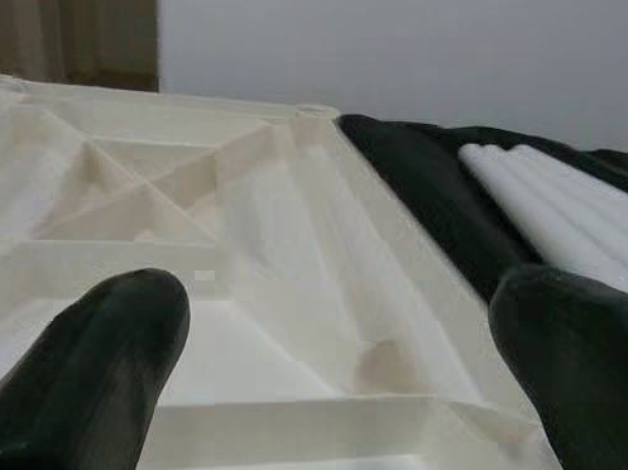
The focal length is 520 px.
<question>Would you say the point at (315, 435) sits under 15 inches away from the camera?
A) Yes B) No</question>
<answer>A</answer>
<question>Estimate the true distance between the point at (613, 383) and the point at (550, 167).
A) 17.3 inches B) 133.3 inches C) 34.1 inches D) 67.5 inches</question>
<answer>A</answer>
<question>Give the depth of the point at (613, 383) relative to the camera.
A) 2.7 inches B) 4.5 inches</question>
<answer>A</answer>
<question>Which is the far one, the point at (602, 409) or the point at (550, 167)?
A) the point at (602, 409) B) the point at (550, 167)</question>
<answer>B</answer>
<question>Depth of the point at (519, 368) from the viewer?
A) 0.8 inches B) 1.3 inches C) 2.2 inches D) 3.6 inches</question>
<answer>D</answer>
<question>Checking: how far is the point at (511, 167) from my camera right now?
A) 9.1 inches B) 17.7 inches C) 68.1 inches D) 34.8 inches</question>
<answer>B</answer>
<question>Tell me how far it is between the point at (602, 409) and the point at (511, 167).
A) 3.3 inches B) 9.5 inches C) 16.1 inches D) 5.6 inches</question>
<answer>C</answer>
<question>depth from camera for the point at (537, 325)
A) 3.4 inches B) 1.8 inches</question>
<answer>A</answer>
